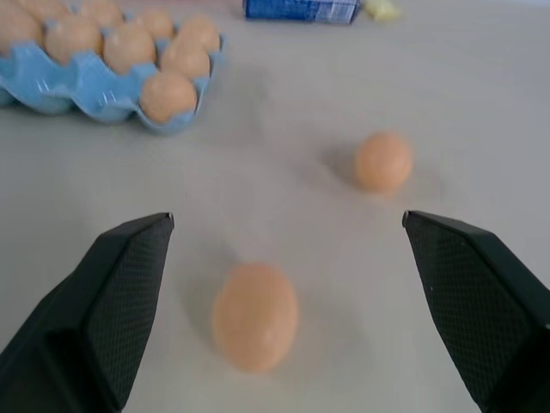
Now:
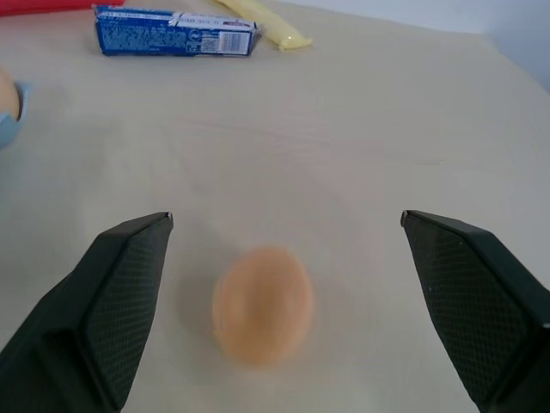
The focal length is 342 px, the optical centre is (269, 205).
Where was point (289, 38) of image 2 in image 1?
[382, 9]
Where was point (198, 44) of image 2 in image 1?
[315, 14]
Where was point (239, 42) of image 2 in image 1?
[345, 13]
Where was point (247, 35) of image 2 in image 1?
[352, 7]
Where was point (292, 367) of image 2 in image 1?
[395, 205]
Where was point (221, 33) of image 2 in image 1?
[333, 5]
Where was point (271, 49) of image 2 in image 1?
[368, 19]
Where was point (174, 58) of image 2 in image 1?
[295, 25]
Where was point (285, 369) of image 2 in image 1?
[391, 205]
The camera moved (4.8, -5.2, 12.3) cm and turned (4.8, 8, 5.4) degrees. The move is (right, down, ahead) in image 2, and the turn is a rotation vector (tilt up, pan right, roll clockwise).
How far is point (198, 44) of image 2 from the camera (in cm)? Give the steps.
Match in image 1: (315, 14)
Lens distortion: small
With the camera's turn undone = (315, 14) rotated by (-4.8, -8, -5.4) degrees = (250, 50)
Parallax in x = 250 − 198 = 52 px
Pixels from centre = 250 − 269 = -19 px
Depth = (focal length × move right − pixels from centre × move ahead) ÷ parallax = (342 × 4.8 − (-19) × 12.3) ÷ 52 = (1641.6 − (-233.7)) ÷ 52 = 1875.3 ÷ 52 = 36.1 cm
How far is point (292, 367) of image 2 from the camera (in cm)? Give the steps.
Match in image 1: (395, 205)
Lens distortion: small
With the camera's turn undone = (395, 205) rotated by (-4.8, -8, -5.4) degrees = (344, 224)
Parallax in y = 224 − 367 = -143 px
Pixels from centre = 224 − 205 = 19 px
Depth = (focal length × move down − pixels from centre × move ahead) ÷ parallax = (342 × (-5.2) − 19 × 12.3) ÷ (-143) = (-1778.4 − 233.7) ÷ (-143) = -2012.1 ÷ (-143) = 14.1 cm
